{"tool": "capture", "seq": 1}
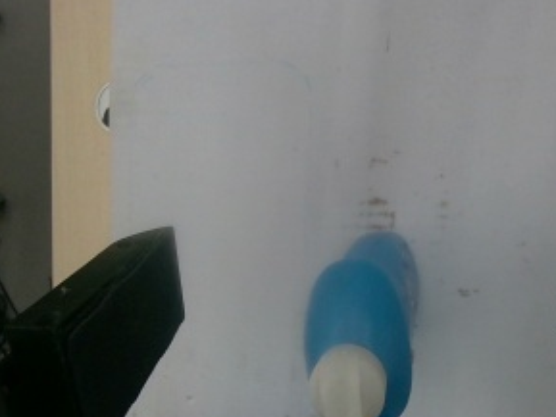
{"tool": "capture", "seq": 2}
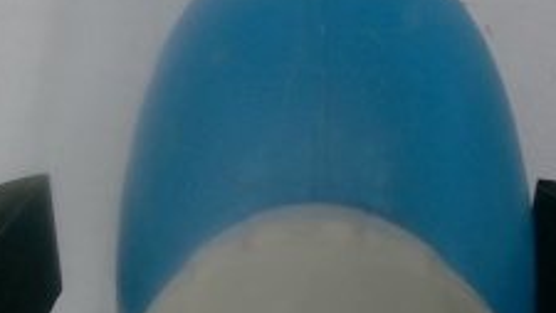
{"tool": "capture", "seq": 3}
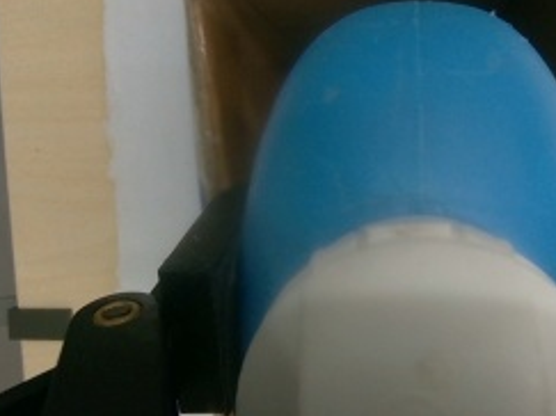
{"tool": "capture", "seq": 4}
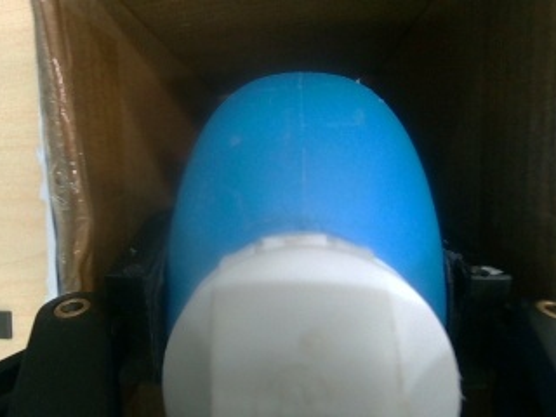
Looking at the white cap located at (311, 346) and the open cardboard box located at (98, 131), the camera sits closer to the white cap.
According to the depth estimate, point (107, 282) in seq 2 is 23cm from the camera.
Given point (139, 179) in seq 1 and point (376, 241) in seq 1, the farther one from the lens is point (139, 179) in seq 1.
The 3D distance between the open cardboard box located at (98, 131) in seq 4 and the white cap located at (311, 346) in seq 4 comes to 7cm.
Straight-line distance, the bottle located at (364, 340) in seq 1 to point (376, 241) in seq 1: 13cm.
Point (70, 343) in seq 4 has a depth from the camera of 6cm.
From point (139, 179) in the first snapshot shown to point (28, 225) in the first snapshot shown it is 118cm.
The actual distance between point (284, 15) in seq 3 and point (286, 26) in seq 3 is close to 1cm.
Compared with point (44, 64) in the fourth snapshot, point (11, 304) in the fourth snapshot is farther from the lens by 19cm.
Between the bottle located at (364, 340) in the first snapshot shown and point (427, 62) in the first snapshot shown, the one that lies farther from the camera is point (427, 62) in the first snapshot shown.
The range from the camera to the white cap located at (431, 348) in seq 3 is 5cm.
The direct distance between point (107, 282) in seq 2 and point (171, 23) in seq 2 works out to 12cm.
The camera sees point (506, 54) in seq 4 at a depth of 9cm.
